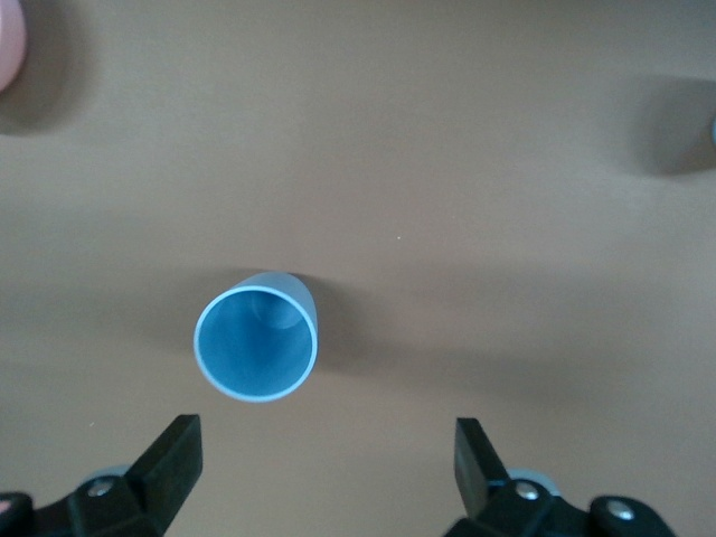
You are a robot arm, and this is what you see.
Q1. How far away from the fingertips is the cup at (257, 330)? Reply in plain English.
A1. Measured from the fingertips, the cup at (257, 330) is 22.2 cm away.

